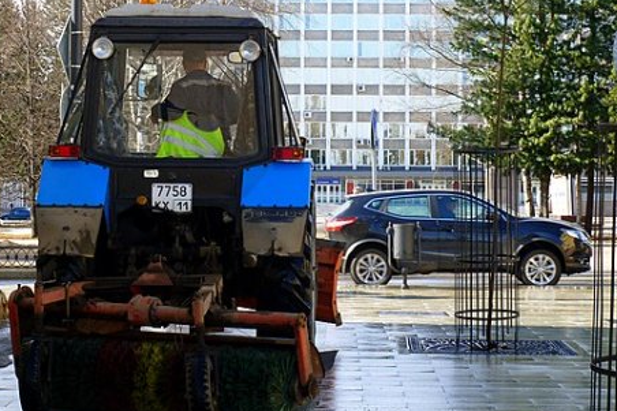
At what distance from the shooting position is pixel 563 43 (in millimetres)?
41088

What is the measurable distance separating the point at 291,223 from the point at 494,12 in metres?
34.4

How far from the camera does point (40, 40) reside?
1428 inches

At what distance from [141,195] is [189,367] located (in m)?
1.72

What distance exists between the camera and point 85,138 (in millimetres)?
9049

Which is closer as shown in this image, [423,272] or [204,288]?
[204,288]

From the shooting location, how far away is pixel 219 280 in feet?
28.1

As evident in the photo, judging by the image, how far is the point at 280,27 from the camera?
3181 centimetres

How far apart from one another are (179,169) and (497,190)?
15.2 ft

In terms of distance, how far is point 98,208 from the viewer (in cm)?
857

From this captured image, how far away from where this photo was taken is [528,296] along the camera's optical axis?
61.0ft

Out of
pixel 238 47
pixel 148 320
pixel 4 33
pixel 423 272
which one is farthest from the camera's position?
pixel 4 33

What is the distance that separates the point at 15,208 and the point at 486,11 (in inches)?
1076

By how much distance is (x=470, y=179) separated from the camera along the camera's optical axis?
1229 centimetres

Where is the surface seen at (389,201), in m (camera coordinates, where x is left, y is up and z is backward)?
(-1.33, 0.07, -20.62)

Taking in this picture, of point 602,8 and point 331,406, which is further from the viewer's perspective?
point 602,8

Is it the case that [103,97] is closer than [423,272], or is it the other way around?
[103,97]

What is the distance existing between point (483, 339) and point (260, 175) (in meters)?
4.65

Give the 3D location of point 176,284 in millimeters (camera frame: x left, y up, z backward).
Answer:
(872, -524, -8318)

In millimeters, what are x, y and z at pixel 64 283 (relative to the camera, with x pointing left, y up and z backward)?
(1649, -527, -8492)

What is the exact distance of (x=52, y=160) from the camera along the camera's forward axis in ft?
29.2

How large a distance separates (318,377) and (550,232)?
1325 cm

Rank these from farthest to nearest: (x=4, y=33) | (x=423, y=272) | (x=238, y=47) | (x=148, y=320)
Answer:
(x=4, y=33) > (x=423, y=272) > (x=238, y=47) > (x=148, y=320)
